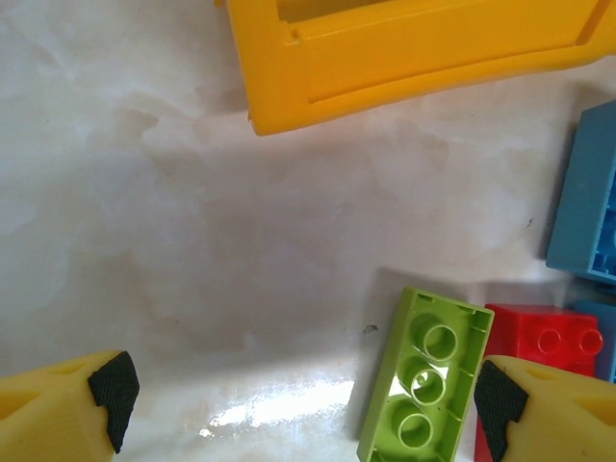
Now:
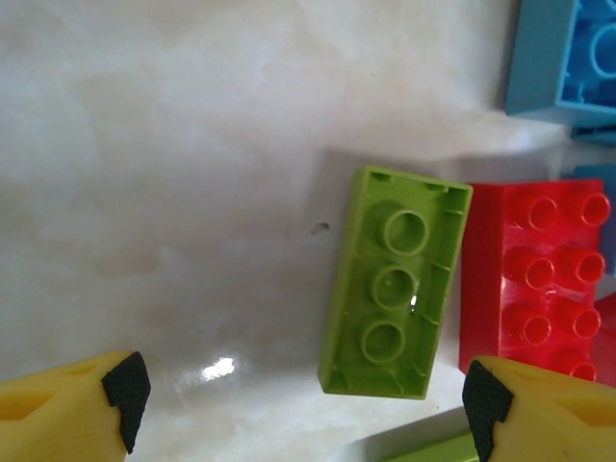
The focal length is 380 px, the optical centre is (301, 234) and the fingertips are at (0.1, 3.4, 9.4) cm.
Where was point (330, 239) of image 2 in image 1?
[377, 339]
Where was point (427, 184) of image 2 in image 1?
[460, 306]
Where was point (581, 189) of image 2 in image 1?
[581, 323]
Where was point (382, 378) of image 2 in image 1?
[411, 460]
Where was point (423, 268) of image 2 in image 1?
[451, 372]
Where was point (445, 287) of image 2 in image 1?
[468, 390]
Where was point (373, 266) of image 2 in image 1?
[412, 366]
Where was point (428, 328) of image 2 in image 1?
[452, 424]
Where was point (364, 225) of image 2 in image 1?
[408, 333]
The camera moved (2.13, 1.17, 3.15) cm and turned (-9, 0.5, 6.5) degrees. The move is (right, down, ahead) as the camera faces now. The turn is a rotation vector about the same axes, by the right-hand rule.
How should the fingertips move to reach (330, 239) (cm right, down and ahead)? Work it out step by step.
Same point in image 1: (377, 339)
Lens distortion: small
Without the rotation = (377, 339) rotated by (9, -0.5, -6.5) degrees = (379, 268)
Disparity in x = 379 − 330 = 49 px
Pixels from centre = 379 − 301 = 78 px
Depth = (focal length × move right − pixels from centre × move ahead) ÷ disparity = (380 × 2.13 − 78 × 3.15) ÷ 49 = (809.4 − 245.7) ÷ 49 = 563.7 ÷ 49 = 11.5 cm
Right of the camera = (x − centre x) × depth ÷ focal length = (330 − 301) × 11.5 ÷ 380 = 0.9 cm
Down from the camera = (y − centre y) × depth ÷ focal length = (239 − 234) × 11.5 ÷ 380 = 0.2 cm
From the fingertips = (right, down, depth) − fingertips = (0.9, 0.2, 11.5) − (0.1, 3.4, 9.4) = (0.8, -3.2, 2.1) cm
Between the fingers? no
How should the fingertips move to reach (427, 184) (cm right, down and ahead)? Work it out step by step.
Same point in image 1: (460, 306)
Lens distortion: small
Without the rotation = (460, 306) rotated by (9, -0.5, -6.5) degrees = (458, 228)
Disparity in y = 228 − 184 = 44 px
Pixels from centre = 228 − 234 = -6 px
Depth = (focal length × move down − pixels from centre × move ahead) ÷ disparity = (380 × 1.17 − (-6) × 3.15) ÷ 44 = (444.6 − (-18.9)) ÷ 44 = 463.5 ÷ 44 = 10.5 cm
Right of the camera = (x − centre x) × depth ÷ focal length = (427 − 301) × 10.5 ÷ 380 = 3.5 cm
Down from the camera = (y − centre y) × depth ÷ focal length = (184 − 234) × 10.5 ÷ 380 = -1.4 cm
From the fingertips = (right, down, depth) − fingertips = (3.5, -1.4, 10.5) − (0.1, 3.4, 9.4) = (3.4, -4.8, 1.1) cm
Between the fingers? no
